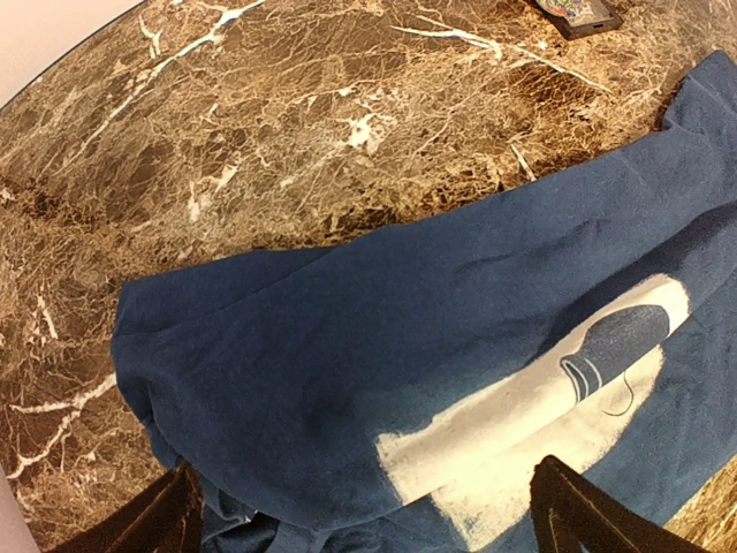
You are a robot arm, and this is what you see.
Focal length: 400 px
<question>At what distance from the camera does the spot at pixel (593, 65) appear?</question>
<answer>9.3 inches.</answer>
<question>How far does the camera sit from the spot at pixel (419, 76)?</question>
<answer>9.4 inches.</answer>
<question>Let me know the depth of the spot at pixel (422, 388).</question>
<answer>6.5 inches.</answer>
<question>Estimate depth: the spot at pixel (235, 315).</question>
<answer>7.4 inches.</answer>
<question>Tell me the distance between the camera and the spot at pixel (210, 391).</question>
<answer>6.3 inches.</answer>
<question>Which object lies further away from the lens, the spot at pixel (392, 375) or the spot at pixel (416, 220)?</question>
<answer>The spot at pixel (416, 220).</answer>
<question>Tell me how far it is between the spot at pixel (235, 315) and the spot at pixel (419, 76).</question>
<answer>7.5 inches.</answer>
